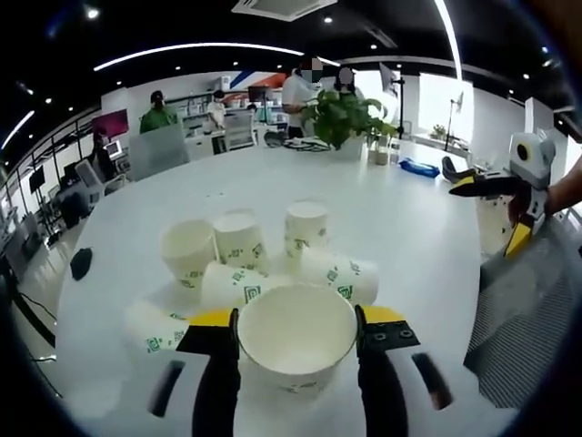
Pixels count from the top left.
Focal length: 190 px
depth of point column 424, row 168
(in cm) 62.7 centimetres
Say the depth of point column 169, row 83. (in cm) 303.1 centimetres
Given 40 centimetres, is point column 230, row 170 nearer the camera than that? no
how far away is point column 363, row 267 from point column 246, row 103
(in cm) 574.9 centimetres
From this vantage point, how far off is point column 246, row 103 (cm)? 466.0 centimetres
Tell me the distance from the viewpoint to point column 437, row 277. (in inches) 8.7 inches
